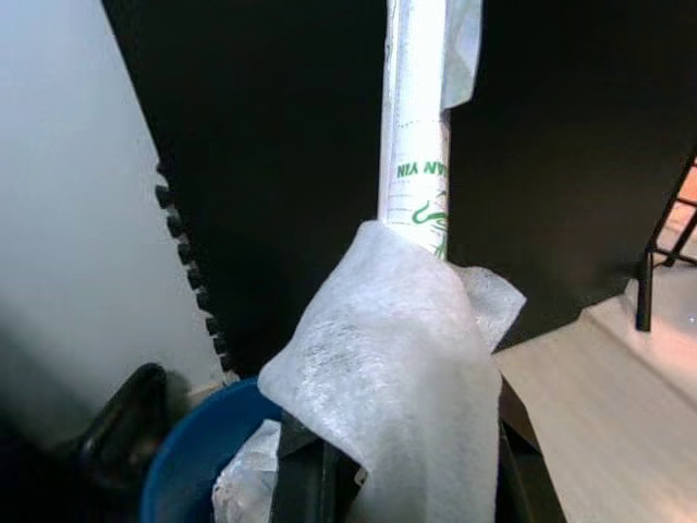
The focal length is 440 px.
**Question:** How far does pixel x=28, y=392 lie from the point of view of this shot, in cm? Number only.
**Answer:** 81.2

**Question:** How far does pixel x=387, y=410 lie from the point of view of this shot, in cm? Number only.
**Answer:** 6.2

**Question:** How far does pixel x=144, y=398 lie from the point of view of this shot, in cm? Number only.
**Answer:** 83.1

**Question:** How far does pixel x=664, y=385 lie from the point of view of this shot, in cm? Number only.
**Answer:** 97.1

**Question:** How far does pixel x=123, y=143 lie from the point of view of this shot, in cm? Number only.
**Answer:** 61.1

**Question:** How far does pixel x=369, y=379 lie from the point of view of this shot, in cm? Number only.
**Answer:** 6.4

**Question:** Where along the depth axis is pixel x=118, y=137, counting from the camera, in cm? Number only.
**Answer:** 60.5

